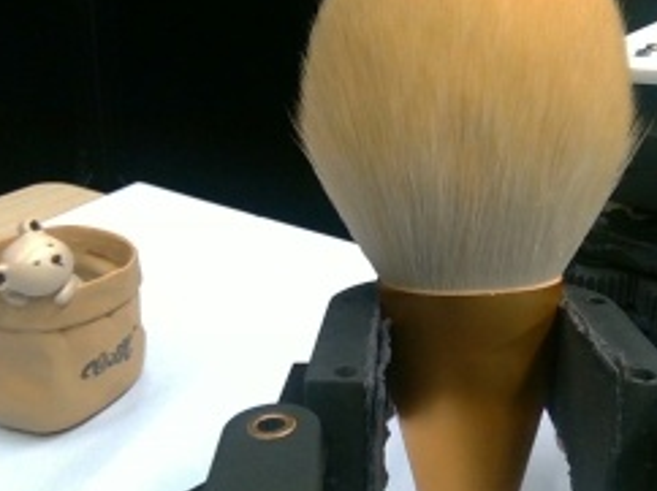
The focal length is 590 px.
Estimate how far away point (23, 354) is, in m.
0.264
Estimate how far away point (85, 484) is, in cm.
26.8
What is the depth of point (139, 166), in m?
1.457
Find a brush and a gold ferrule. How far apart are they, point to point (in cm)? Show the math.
Brush: pixel (465, 118), depth ≈ 6.7 cm
Gold ferrule: pixel (468, 370), depth ≈ 8.4 cm
Offset across the image ≈ 3.1 cm
Depth offset = 8.4 − 6.7 = 1.7 cm
Distance = √(offset across the image² + depth offset²) = √(3.1² + 1.7²) = 3.5 cm
